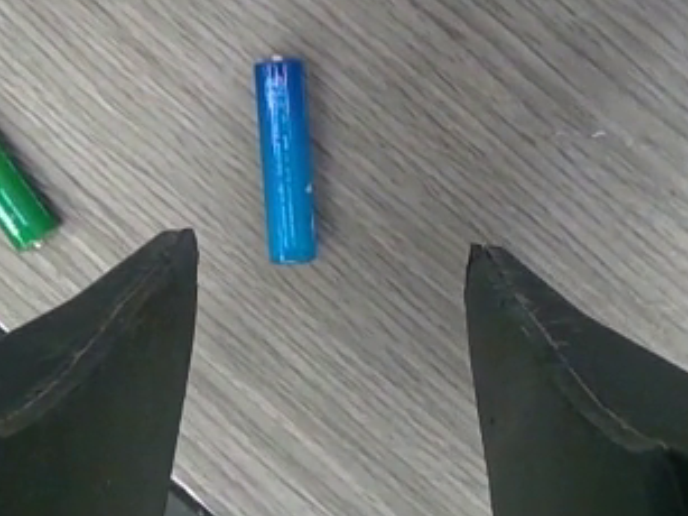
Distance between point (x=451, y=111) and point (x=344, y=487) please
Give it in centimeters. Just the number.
8.9
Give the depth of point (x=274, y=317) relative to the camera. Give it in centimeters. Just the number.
19.8
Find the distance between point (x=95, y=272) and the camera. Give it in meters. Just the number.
0.202
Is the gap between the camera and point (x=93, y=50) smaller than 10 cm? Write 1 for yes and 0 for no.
0
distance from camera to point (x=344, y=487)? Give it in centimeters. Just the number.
20.6
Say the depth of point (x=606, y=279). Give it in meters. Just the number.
0.186
